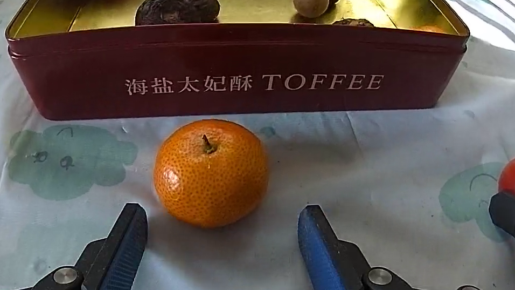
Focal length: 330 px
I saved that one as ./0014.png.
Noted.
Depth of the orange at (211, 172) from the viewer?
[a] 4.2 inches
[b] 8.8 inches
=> [a]
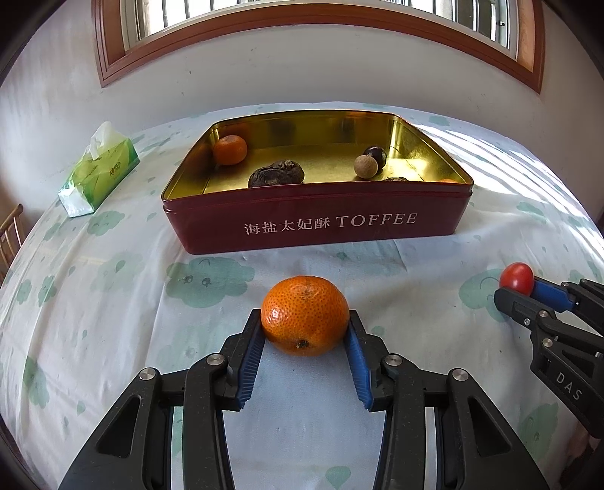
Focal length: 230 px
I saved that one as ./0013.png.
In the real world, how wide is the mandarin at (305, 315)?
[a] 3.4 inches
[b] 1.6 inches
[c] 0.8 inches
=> [b]
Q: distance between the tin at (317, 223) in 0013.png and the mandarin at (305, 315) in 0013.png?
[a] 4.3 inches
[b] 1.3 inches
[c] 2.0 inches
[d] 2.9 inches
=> [d]
